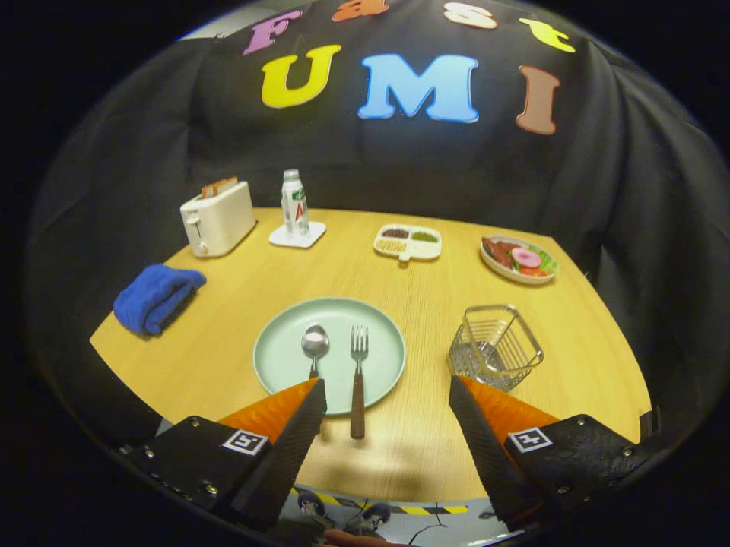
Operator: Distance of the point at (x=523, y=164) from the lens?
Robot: 51.7 centimetres
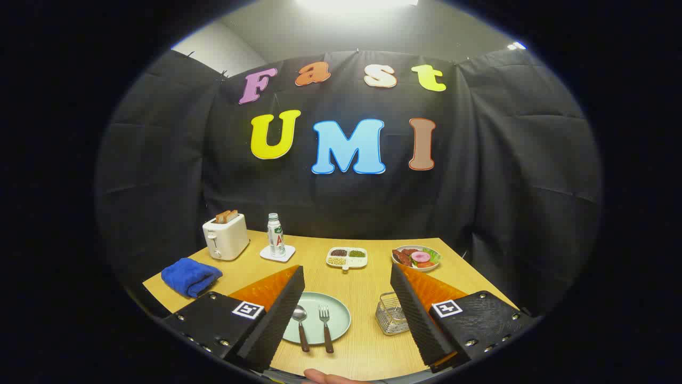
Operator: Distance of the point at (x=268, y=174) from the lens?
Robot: 65.1 centimetres
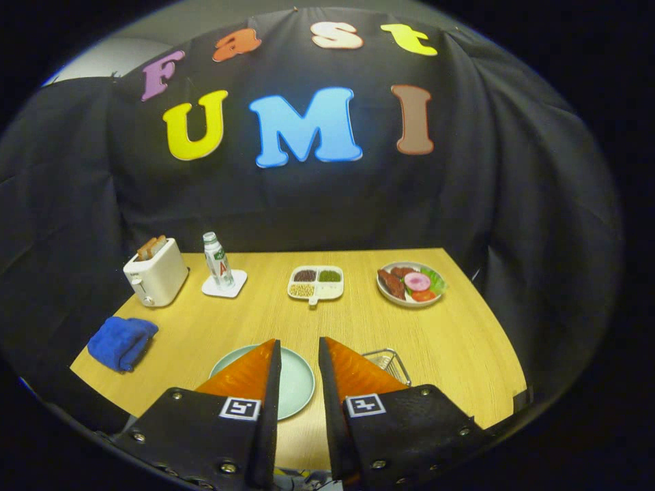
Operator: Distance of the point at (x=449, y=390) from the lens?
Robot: 28.2 centimetres
